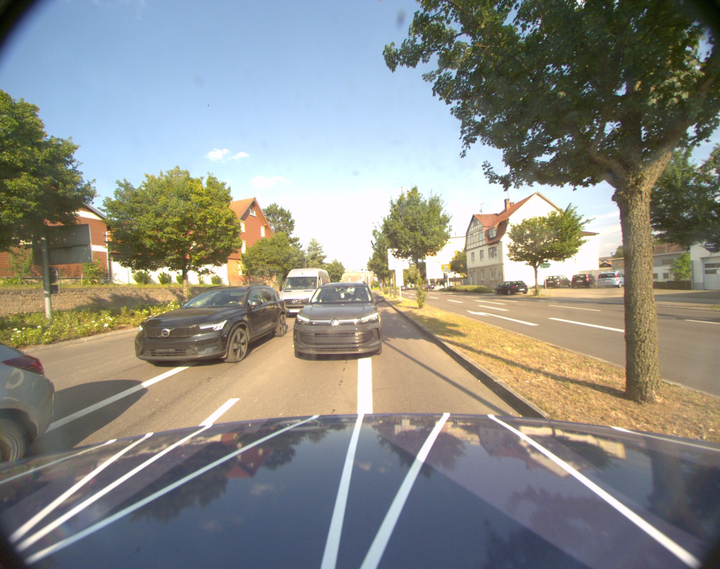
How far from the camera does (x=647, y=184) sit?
243 cm

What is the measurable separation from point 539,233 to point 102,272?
3419 centimetres

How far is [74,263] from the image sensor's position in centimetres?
931

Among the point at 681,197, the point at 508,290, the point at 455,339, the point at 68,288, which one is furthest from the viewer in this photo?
the point at 508,290

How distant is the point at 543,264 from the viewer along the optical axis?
2117 cm

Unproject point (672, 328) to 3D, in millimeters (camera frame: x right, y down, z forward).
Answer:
(9604, 1266, 7803)

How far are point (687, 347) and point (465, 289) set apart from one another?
31.8m

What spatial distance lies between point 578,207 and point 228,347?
26034mm

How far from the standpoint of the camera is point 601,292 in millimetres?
21787

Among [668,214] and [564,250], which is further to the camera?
[564,250]

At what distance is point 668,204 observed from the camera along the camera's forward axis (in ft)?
39.0

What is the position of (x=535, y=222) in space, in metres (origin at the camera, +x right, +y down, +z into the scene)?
(14.67, -5.46, 21.24)

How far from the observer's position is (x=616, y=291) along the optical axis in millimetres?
21651

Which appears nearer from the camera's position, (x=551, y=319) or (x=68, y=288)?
(x=551, y=319)

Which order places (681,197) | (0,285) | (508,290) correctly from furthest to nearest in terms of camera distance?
(508,290) → (0,285) → (681,197)

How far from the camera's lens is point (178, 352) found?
4469 millimetres

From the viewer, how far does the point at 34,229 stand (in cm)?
803

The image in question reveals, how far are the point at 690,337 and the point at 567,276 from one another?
3141 centimetres

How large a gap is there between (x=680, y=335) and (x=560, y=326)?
2.62 m

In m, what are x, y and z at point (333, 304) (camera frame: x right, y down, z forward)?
(-0.79, 0.50, 7.19)

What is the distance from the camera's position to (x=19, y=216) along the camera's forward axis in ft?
22.8

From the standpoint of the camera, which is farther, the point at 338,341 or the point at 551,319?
the point at 551,319

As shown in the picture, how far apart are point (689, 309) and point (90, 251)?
25171 mm
